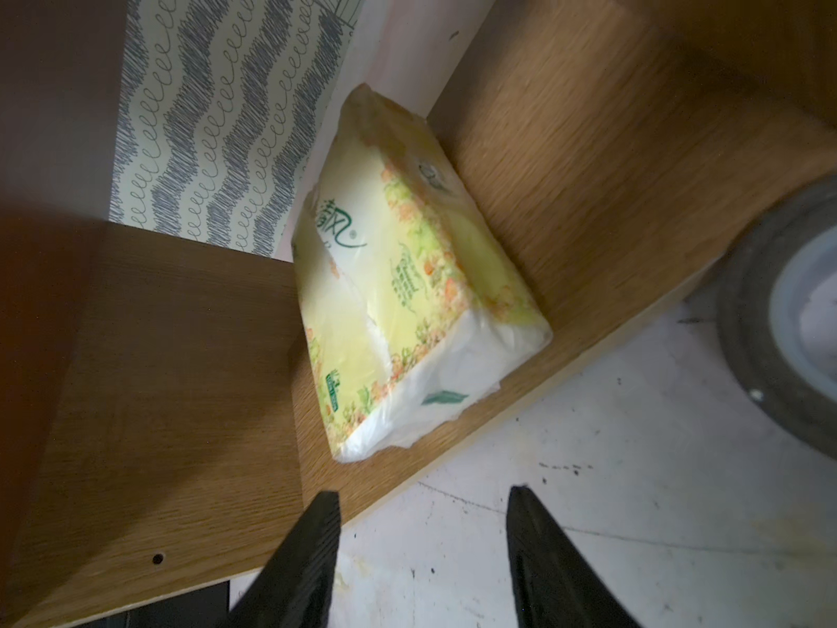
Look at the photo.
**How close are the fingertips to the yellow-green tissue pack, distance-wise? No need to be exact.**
5cm

